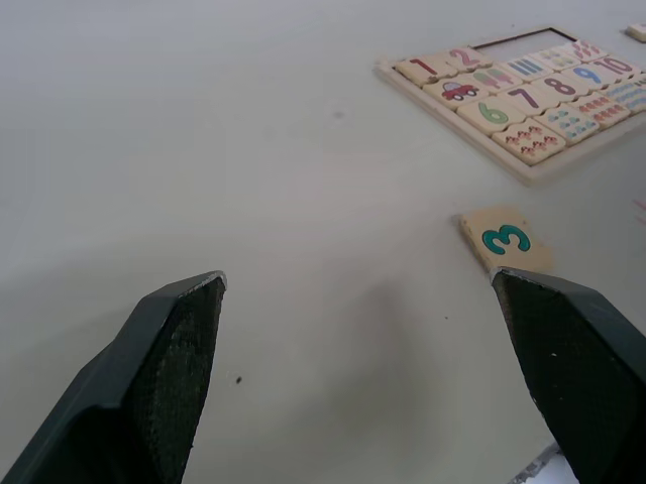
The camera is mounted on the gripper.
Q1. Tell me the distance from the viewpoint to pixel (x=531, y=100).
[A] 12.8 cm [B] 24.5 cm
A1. [B] 24.5 cm

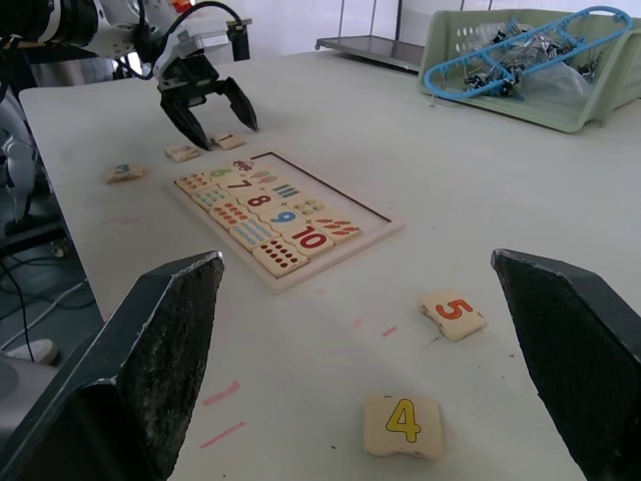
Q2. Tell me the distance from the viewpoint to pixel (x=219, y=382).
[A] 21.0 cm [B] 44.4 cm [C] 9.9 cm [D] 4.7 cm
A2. [A] 21.0 cm

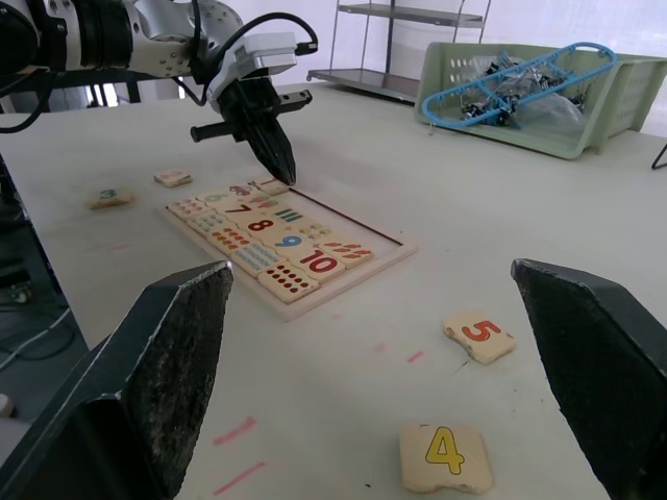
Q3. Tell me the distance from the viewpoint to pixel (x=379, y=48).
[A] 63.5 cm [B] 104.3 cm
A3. [B] 104.3 cm

